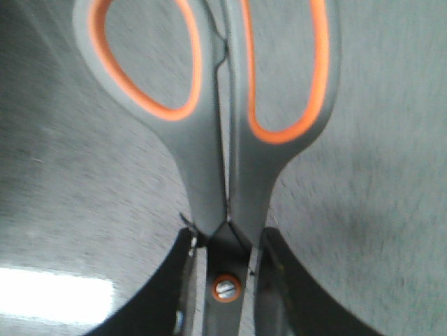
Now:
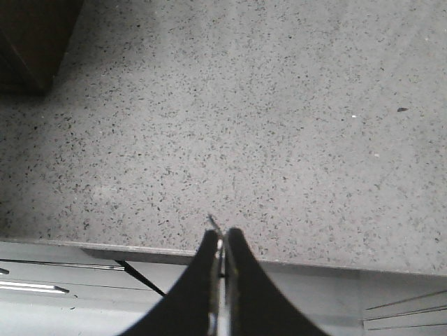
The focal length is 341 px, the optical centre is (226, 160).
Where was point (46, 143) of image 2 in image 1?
out of view
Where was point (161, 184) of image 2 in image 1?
out of view
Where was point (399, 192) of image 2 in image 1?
out of view
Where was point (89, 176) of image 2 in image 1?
out of view
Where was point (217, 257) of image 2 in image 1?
on the gripper
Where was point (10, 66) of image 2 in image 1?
out of view
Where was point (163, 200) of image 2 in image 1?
out of view
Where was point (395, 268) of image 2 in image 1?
out of view
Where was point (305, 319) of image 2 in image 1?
on the gripper
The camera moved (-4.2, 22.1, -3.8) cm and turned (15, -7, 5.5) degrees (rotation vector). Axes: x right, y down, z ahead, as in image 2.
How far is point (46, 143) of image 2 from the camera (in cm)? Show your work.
In image 1: out of view, so can't triangulate
Depth ≈ 27.9 cm
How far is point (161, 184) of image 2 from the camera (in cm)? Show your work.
In image 1: out of view, so can't triangulate
Depth ≈ 26.4 cm
